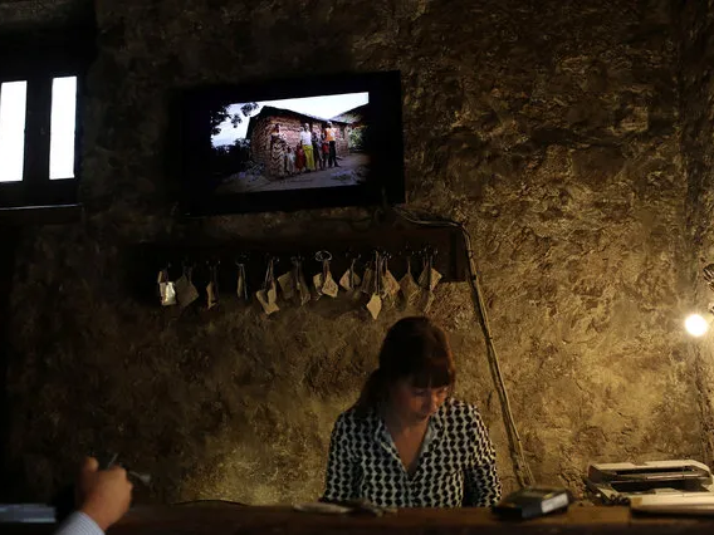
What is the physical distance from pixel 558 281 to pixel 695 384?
0.68 meters

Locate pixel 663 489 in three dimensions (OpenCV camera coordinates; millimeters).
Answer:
(1008, 731, 2157)

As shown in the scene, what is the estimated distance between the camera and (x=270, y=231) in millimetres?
2949

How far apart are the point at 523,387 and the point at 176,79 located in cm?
212

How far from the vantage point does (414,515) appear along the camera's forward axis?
153 centimetres

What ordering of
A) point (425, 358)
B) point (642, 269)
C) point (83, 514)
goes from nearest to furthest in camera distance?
1. point (83, 514)
2. point (425, 358)
3. point (642, 269)

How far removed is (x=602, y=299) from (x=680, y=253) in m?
0.37

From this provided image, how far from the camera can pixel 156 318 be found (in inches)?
117

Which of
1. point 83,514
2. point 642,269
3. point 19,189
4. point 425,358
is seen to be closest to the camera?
point 83,514

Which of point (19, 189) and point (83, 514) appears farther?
point (19, 189)

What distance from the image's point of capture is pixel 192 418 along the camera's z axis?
2908 millimetres

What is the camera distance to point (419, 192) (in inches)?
113

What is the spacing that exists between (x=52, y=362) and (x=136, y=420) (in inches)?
19.7

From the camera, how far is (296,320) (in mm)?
2890

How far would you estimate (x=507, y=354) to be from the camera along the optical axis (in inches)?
109

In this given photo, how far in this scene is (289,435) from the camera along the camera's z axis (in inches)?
112

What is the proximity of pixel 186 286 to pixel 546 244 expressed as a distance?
158 centimetres

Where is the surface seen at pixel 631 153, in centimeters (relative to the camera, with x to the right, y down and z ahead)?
(117, -48, 278)

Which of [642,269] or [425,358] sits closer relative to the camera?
[425,358]

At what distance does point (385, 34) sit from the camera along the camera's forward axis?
9.74ft

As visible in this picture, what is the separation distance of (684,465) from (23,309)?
2871 millimetres

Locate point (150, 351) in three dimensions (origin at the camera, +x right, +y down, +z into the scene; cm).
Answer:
(-94, 38, 296)

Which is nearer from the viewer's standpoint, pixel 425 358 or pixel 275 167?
pixel 425 358
